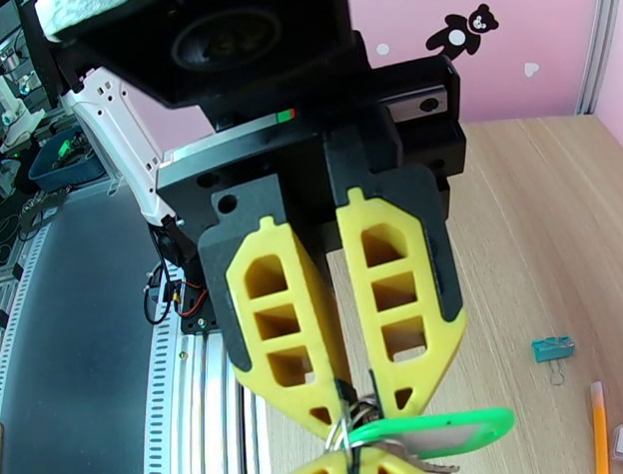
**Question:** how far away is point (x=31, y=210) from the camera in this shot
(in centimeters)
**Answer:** 78.2 cm

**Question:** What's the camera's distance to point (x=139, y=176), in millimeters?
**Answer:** 430 mm

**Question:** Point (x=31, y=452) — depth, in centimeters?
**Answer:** 44.4 cm

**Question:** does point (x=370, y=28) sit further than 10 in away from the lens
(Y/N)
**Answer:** Y

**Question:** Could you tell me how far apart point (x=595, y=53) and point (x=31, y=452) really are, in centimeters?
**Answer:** 126.9 cm

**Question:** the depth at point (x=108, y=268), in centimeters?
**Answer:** 64.2 cm

